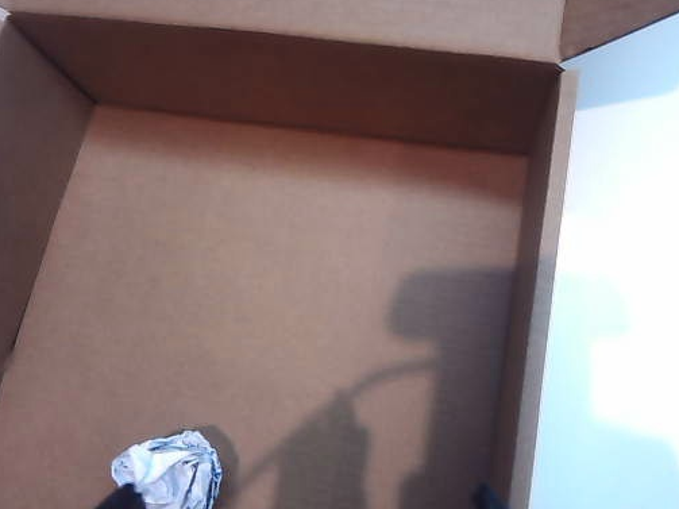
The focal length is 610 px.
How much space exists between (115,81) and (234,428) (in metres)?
0.145

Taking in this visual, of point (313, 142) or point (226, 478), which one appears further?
point (313, 142)

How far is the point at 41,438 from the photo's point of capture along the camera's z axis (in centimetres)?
24.2

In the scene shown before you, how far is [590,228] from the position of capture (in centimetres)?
23.2

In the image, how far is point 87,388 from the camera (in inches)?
9.63

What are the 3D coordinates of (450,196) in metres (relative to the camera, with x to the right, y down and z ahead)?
(0.044, -0.023, 0.243)

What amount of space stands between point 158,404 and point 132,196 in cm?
8.7

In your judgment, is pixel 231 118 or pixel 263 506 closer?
pixel 263 506

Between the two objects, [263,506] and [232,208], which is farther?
[232,208]

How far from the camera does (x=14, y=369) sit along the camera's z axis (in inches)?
9.90

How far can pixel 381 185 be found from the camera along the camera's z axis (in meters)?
0.249

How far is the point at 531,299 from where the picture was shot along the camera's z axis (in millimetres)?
180

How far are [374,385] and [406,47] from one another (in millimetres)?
119

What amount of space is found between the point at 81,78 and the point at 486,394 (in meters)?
0.202

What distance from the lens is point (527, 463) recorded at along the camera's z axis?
0.162 m

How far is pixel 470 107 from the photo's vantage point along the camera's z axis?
22.3 centimetres

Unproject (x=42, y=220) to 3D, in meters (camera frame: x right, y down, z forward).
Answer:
(-0.121, -0.014, 0.259)

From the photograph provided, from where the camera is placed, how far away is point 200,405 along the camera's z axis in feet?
0.774

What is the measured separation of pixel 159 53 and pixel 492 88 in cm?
12.0

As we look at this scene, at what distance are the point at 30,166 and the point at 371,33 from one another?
0.145 m

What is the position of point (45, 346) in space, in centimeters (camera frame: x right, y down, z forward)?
(-11.7, 3.7, 25.2)
